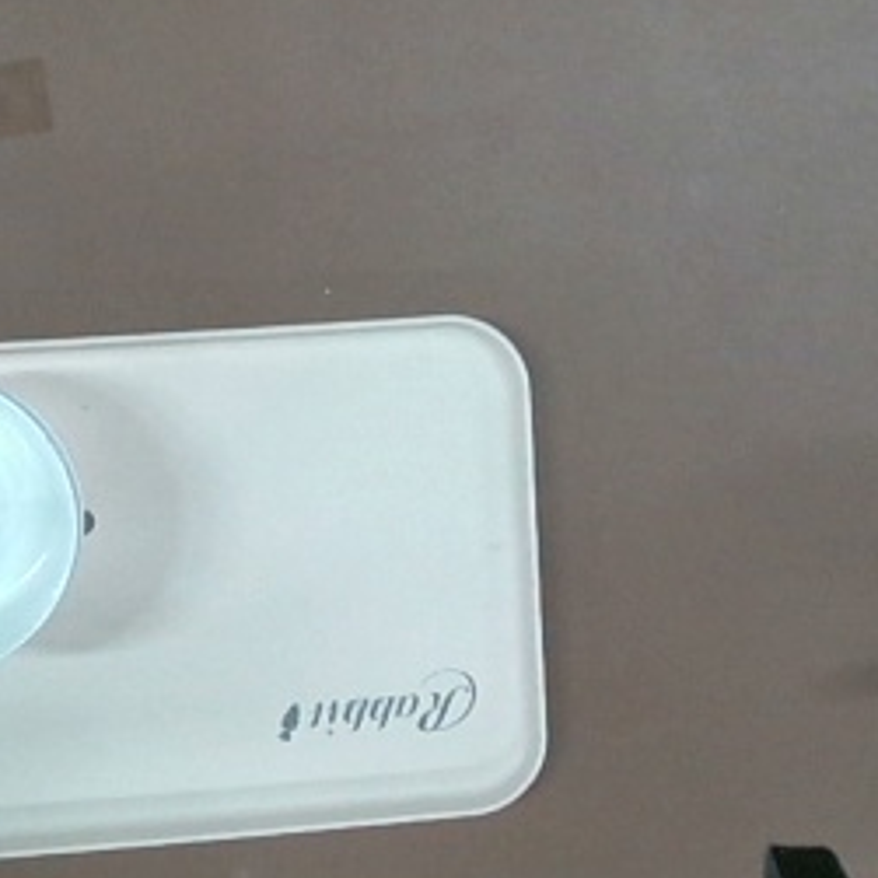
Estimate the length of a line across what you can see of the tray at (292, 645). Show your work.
Physical span ≈ 22.2 cm
Edges: (158, 336), (189, 842)
Apparent span = √((189 − 158)² + (842 − 336)²) = 507 px
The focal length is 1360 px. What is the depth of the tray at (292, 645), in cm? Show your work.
Distance from the camera = focal length × physical span ÷ apparent span = 1360 × 22.2 ÷ 507 = 59.6 cm
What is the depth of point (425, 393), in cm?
58.8
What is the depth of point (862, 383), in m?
0.61
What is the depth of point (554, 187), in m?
0.59
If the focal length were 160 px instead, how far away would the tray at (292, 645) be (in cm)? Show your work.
Distance from the camera = focal length × physical span ÷ apparent span = 160 × 22.2 ÷ 507 = 7.0 cm
